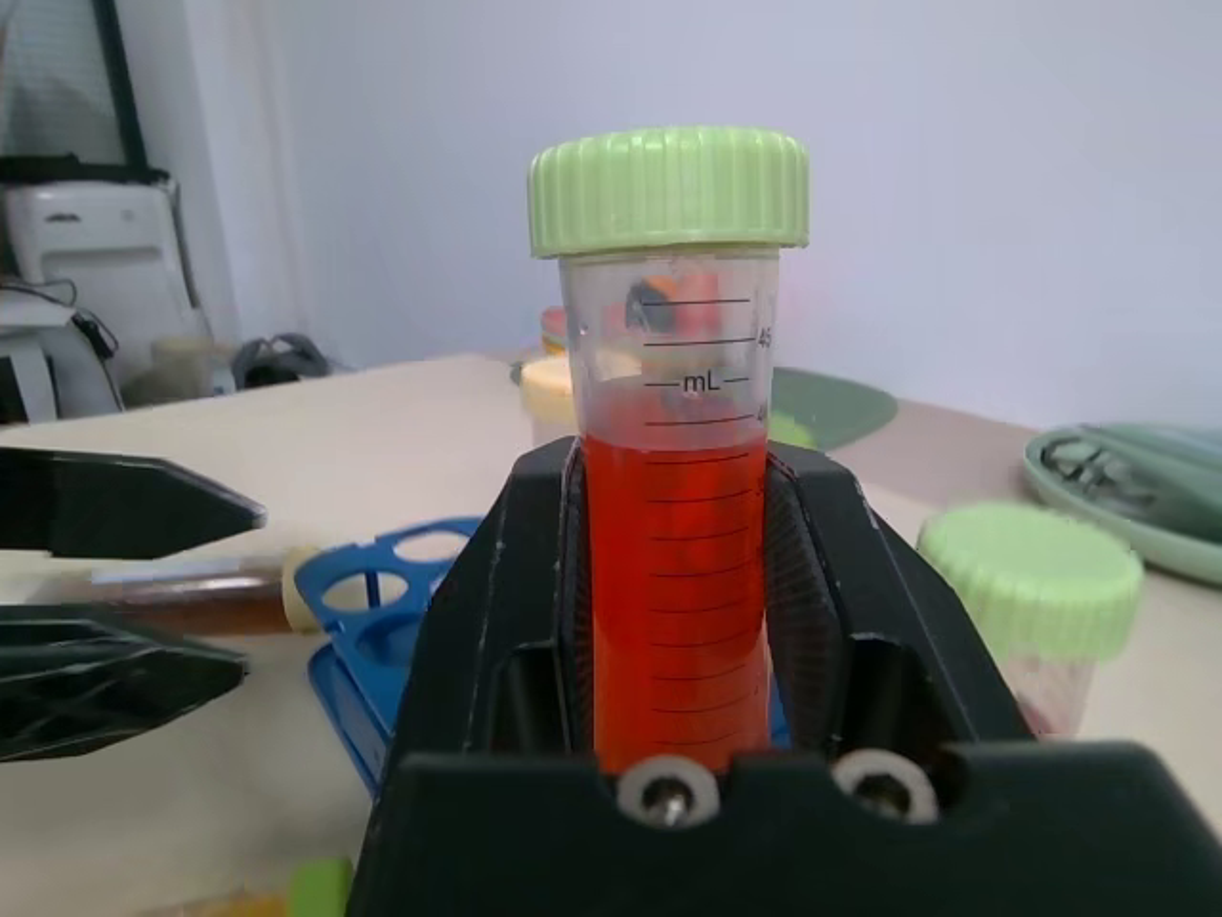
Edge to edge, how wide is the green cap at pixel (659,186)? Round it.
Answer: 1 cm
Sanity check: how long is the green cap at pixel (659,186) really?
1) 2 cm
2) 6 cm
3) 3 cm
Answer: 3
please estimate depth for the green cap at pixel (659,186)
1) 5 cm
2) 11 cm
3) 7 cm
4) 3 cm
Answer: 3
